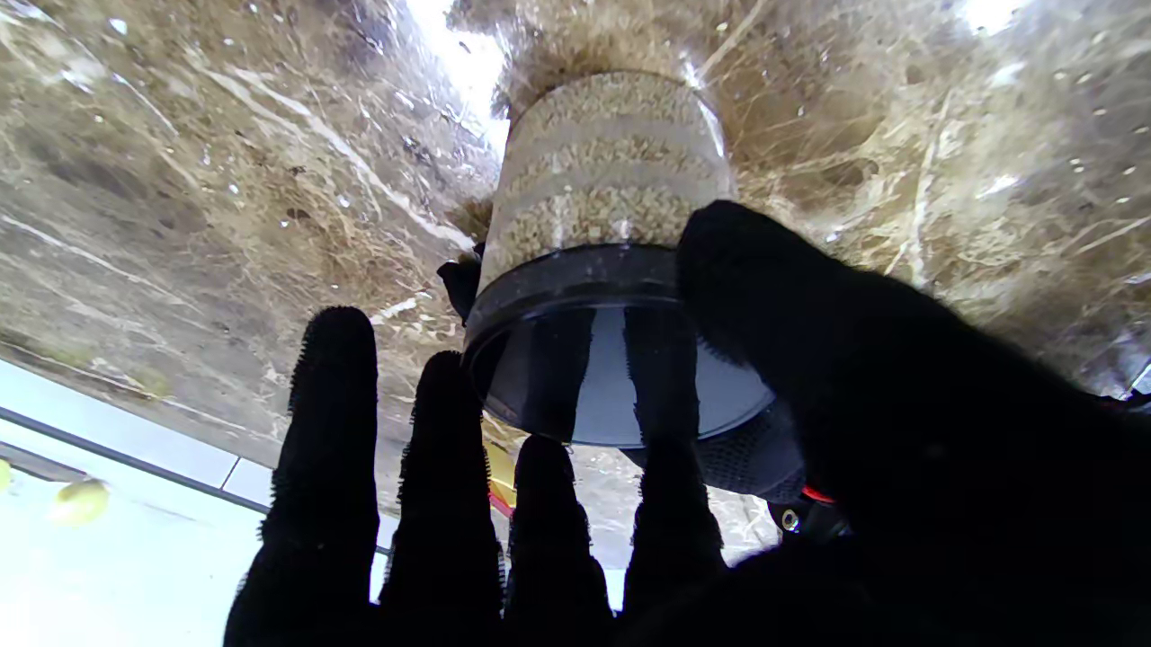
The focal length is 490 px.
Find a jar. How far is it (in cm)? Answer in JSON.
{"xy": [617, 167], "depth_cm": 13.4}
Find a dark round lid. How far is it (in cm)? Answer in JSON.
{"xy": [581, 333], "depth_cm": 12.4}
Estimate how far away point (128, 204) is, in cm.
22.0
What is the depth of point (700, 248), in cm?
8.2
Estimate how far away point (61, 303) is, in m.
0.292
